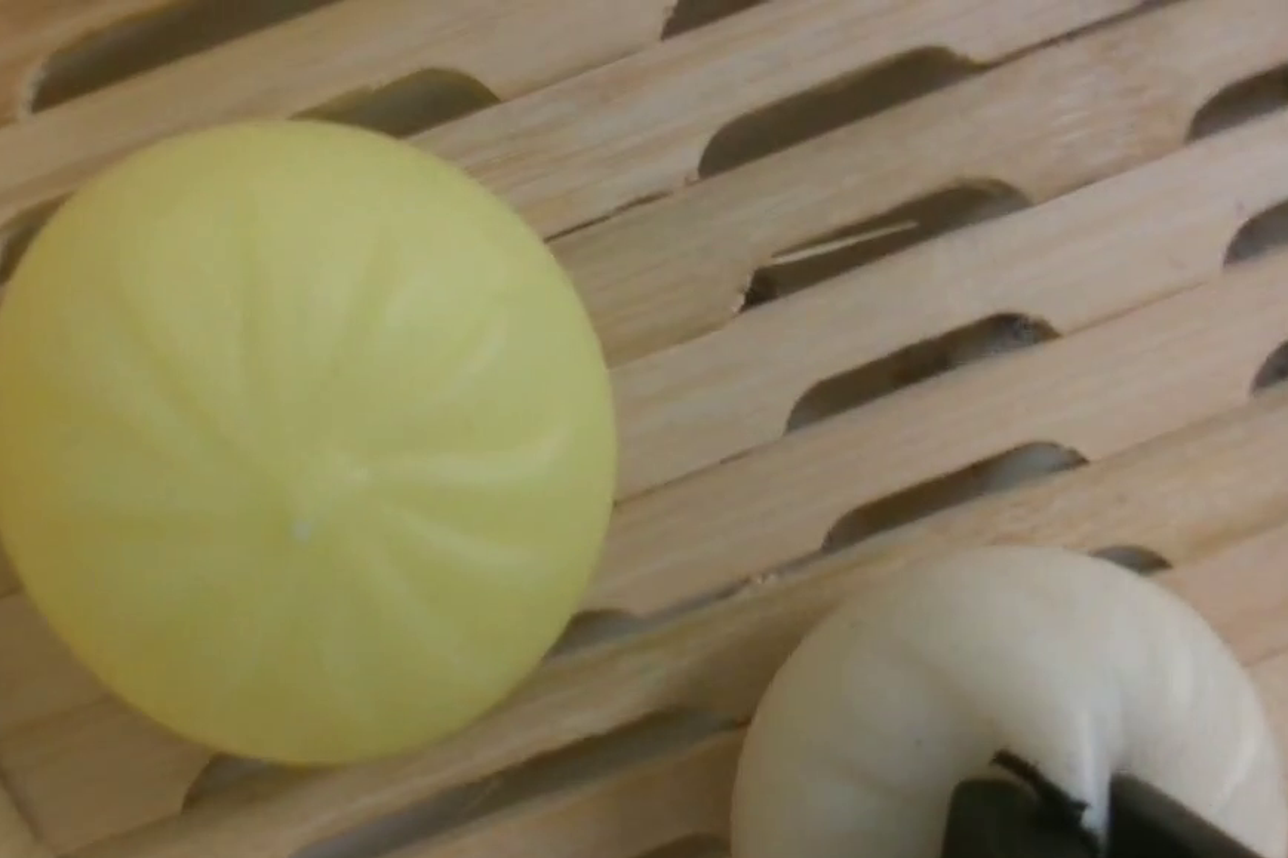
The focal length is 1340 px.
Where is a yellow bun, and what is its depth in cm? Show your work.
Location: (298, 436)
Endpoints: (253, 757), (343, 125)
Size in pixels = sqrt((343 - 253)^2 + (757 - 125)^2) = 638 px
Actual size: about 5.2 cm
Distance = focal length * actual size / size in pixels = 1340 * 5.2 / 638 = 10.9 cm
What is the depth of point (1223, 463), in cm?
14.3
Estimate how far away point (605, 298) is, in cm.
13.8
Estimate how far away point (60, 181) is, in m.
0.13
